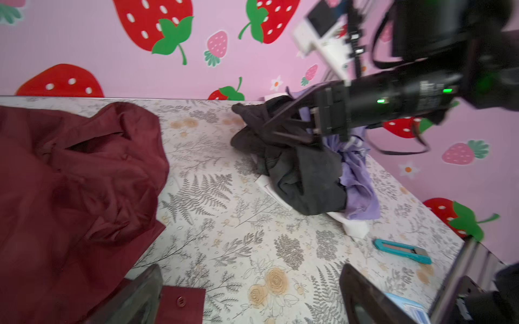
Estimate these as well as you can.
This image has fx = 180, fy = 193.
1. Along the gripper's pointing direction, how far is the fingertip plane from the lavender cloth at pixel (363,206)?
24.1 cm or so.
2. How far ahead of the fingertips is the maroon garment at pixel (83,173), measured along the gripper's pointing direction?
About 19.1 cm, forward only.
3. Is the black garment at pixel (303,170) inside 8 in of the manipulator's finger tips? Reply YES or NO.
NO.
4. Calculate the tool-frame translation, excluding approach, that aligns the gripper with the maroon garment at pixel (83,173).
Go 26.0 cm left and 4.4 cm down.
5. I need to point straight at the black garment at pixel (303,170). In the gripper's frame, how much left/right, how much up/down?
Go 10.4 cm right and 7.5 cm down.
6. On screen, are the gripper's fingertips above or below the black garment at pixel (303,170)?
The gripper's fingertips appear below the black garment at pixel (303,170) in the image.
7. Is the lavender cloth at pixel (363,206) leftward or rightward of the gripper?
I'd say right.
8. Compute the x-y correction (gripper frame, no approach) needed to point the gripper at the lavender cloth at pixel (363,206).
Go 23.4 cm right and 14.7 cm down.
